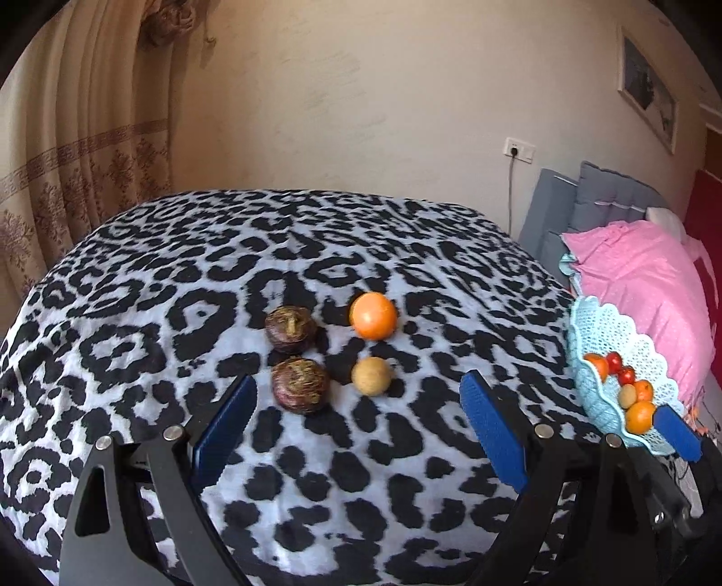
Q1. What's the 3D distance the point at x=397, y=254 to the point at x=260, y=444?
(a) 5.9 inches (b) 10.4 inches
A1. (b)

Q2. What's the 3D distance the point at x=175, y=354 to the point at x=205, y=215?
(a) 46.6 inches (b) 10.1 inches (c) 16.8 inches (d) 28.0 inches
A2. (b)

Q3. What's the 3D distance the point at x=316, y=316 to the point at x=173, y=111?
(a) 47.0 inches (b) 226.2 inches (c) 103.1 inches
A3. (a)

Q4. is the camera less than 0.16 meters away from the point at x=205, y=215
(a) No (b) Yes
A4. (a)

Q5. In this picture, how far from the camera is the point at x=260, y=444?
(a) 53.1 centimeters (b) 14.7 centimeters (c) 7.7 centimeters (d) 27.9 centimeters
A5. (b)

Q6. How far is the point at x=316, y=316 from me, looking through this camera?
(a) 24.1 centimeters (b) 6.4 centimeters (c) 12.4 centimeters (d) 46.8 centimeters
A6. (a)

